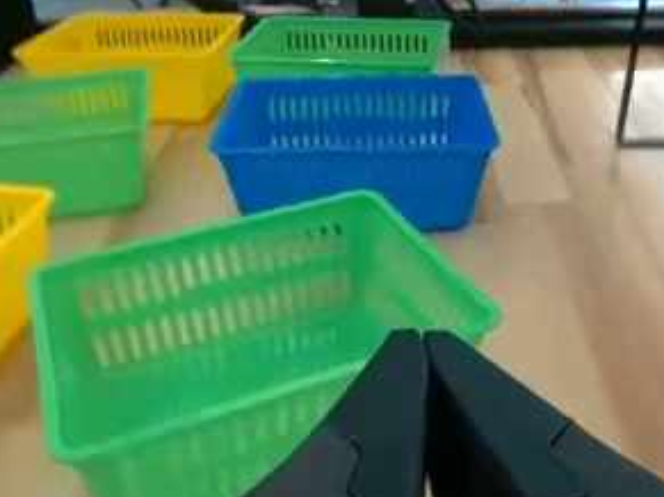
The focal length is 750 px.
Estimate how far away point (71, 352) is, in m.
0.29
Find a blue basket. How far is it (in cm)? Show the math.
Pixel: (389, 149)
Endpoints: (215, 152), (489, 152)
Apparent span = 489 - 215 = 274 px
True span ≈ 14.1 cm
Distance = focal length * true span / apparent span = 750 * 14.1 / 274 = 38.6 cm
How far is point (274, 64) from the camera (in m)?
0.51
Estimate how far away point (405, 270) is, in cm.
31.2
